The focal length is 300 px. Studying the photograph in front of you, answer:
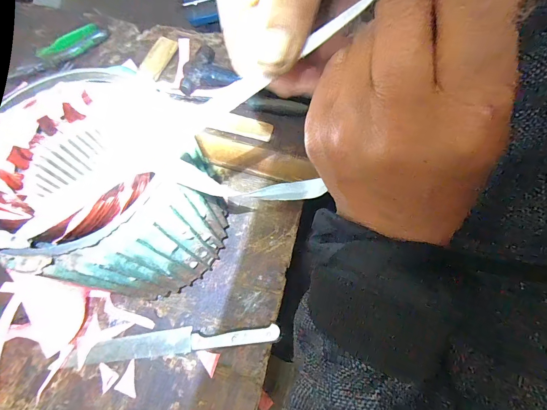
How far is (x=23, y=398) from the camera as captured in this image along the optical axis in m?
0.371

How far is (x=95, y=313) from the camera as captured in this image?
0.408m

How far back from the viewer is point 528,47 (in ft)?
0.809

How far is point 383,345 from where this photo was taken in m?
0.201

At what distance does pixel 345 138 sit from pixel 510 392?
17.7 centimetres

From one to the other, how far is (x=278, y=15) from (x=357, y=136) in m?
0.065

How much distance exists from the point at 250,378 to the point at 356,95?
37.3 cm

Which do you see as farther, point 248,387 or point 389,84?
point 248,387

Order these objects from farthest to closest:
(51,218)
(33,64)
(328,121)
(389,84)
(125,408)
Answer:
(33,64) → (125,408) → (51,218) → (328,121) → (389,84)

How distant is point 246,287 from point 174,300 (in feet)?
0.332

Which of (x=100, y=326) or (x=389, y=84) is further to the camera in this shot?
(x=100, y=326)

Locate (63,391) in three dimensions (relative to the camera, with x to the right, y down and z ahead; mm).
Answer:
(-264, 234, 375)

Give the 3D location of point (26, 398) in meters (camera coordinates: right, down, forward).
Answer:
(-0.308, 0.242, 0.372)

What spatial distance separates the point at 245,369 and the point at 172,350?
98 mm

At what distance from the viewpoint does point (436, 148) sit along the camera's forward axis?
10.5 cm

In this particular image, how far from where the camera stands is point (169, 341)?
0.390m

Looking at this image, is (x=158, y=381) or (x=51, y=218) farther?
(x=158, y=381)

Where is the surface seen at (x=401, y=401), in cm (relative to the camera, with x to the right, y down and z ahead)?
(7.7, 11.8, 17.8)

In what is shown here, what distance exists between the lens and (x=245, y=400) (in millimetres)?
370

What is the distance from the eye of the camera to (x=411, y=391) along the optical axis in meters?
0.181

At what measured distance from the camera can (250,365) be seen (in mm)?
381

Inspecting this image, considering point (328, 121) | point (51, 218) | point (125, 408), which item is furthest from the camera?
point (125, 408)
